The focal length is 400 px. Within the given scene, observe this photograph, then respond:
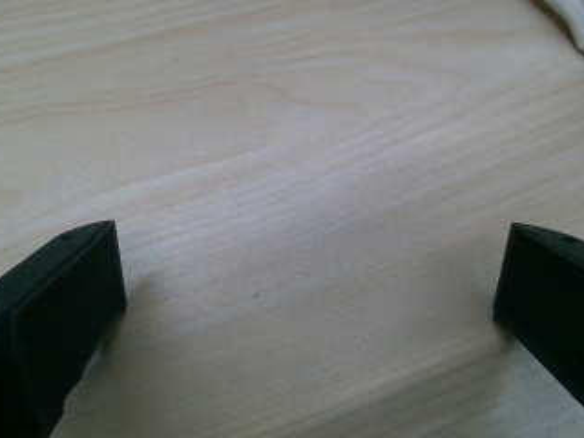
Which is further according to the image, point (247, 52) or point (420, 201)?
point (247, 52)

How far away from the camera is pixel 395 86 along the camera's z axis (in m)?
0.132

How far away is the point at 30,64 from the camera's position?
132mm

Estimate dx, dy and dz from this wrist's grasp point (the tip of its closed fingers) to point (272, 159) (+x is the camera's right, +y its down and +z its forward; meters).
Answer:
(-0.010, -0.025, 0.004)

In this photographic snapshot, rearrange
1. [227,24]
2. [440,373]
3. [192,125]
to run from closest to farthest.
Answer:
[440,373], [192,125], [227,24]

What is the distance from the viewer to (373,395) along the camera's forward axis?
0.091m

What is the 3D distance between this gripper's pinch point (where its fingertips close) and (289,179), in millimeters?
20

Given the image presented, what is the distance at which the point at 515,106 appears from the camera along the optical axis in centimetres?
13.0

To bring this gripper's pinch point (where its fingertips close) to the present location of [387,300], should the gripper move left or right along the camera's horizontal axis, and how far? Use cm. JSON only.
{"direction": "right", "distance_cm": 2.0}

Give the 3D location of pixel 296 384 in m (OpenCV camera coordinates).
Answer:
(0.001, 0.038, 0.091)

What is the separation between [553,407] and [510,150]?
0.071 m

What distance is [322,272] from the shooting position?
10.3 centimetres

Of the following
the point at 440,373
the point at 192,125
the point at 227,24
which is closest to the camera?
the point at 440,373

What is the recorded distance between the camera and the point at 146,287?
0.328 ft

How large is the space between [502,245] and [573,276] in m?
0.043

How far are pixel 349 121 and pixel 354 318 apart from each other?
0.202 feet

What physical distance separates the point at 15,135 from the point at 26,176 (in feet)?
0.054

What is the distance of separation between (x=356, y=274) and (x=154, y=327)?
0.173ft

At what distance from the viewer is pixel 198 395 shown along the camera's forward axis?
0.294 ft

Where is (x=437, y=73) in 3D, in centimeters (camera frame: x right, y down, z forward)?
(4.9, -4.9, 13.6)

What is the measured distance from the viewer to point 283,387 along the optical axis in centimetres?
9.1

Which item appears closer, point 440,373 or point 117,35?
point 440,373

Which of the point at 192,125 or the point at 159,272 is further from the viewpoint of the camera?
the point at 192,125

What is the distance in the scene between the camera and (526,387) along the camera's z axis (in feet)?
0.307

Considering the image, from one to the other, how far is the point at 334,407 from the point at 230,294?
0.036 metres

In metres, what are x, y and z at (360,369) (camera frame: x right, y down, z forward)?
(0.016, 0.035, 0.094)

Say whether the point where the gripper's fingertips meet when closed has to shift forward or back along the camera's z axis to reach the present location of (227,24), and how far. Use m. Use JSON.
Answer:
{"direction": "forward", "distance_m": 0.029}
